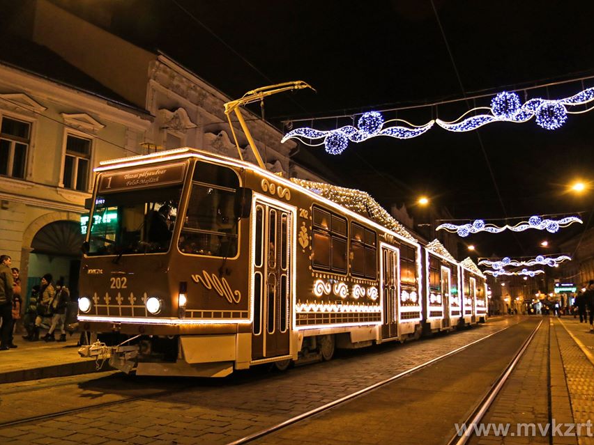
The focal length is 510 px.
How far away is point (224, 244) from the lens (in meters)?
7.21

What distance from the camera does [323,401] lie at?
6560 millimetres

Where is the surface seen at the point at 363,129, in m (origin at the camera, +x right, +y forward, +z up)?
(1.69, 12.86, 2.37)

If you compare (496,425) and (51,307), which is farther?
(51,307)

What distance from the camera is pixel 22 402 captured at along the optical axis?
621cm

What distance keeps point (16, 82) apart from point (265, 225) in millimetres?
10669

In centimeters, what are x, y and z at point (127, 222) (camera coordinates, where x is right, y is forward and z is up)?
(-246, 739, 0)

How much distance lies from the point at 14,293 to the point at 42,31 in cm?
1141

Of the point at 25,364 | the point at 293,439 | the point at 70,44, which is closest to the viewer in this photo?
the point at 293,439

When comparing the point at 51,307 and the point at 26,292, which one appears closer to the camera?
the point at 51,307

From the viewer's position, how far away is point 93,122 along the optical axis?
16.2m

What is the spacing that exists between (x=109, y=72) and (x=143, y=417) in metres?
16.0

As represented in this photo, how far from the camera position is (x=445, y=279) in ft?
68.6

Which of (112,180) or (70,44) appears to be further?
(70,44)

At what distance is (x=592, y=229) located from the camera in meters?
77.3

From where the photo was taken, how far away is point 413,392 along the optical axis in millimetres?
7328

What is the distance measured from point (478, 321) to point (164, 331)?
92.6 ft

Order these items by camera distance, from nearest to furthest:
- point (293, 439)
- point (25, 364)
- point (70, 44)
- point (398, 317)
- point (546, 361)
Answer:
point (293, 439) < point (25, 364) < point (546, 361) < point (398, 317) < point (70, 44)

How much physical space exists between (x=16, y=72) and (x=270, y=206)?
34.3 ft

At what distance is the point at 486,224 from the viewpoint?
3150 cm

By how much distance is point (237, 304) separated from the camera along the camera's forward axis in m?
7.32

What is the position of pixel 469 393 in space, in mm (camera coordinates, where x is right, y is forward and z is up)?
(2508, 7366, -2482)

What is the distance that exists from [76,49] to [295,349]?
15.4 m
